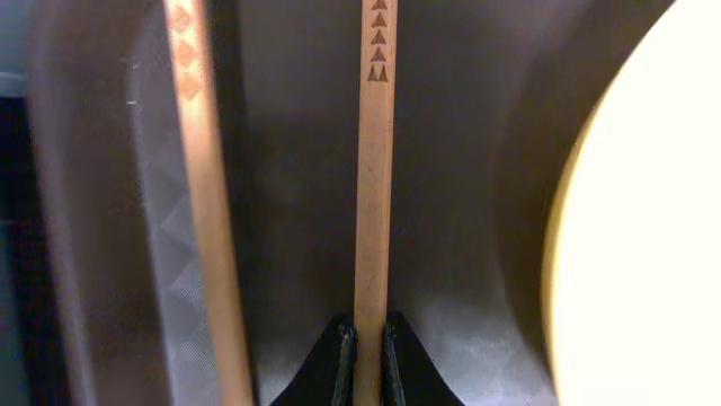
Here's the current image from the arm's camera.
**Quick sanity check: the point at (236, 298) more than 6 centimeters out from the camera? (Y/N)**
Y.

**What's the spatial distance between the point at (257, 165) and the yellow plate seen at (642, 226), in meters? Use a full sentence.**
The straight-line distance between the point at (257, 165) and the yellow plate seen at (642, 226) is 0.100 meters.

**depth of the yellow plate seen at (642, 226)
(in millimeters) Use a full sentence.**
The estimated depth of the yellow plate seen at (642, 226) from the camera is 93 millimeters.

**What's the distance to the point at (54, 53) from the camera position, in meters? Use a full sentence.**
The camera sees the point at (54, 53) at a depth of 0.086 meters.

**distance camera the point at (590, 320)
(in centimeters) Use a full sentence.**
From the lens, the point at (590, 320) is about 9.2 centimeters away.

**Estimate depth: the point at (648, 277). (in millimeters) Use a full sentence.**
Looking through the camera, the point at (648, 277) is about 94 millimeters away.

